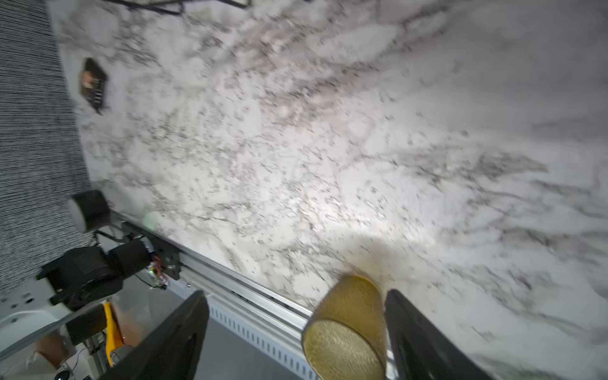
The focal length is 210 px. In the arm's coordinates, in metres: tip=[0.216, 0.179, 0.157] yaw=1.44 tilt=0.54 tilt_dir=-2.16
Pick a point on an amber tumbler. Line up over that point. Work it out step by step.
Amber tumbler: at (348, 315)
Going straight down, the gripper lands at: (364, 206)
Error right in the image ≈ 0.005 m (measured parallel to the ground, though from here the point appears left of the landing spot)
Error up in the image ≈ -0.072 m
Image right, in the arm's axes = (cos(yaw), sin(yaw)) = (cos(1.44), sin(1.44)) = (0.130, 0.991)
Image up, in the arm's axes = (-sin(yaw), cos(yaw)) = (-0.991, 0.130)
Move = error right × image right + error up × image up = 0.005 × (0.130, 0.991) + (-0.072) × (-0.991, 0.130) = (0.072, -0.004) m
Goal = tip + move = (0.216, 0.179) + (0.072, -0.004) = (0.288, 0.175) m
Length of the move = √(0.072² + (-0.004)²) = 0.072 m
Lined up already (within 0.02 m)? 0.072 ≥ 0.02, so no
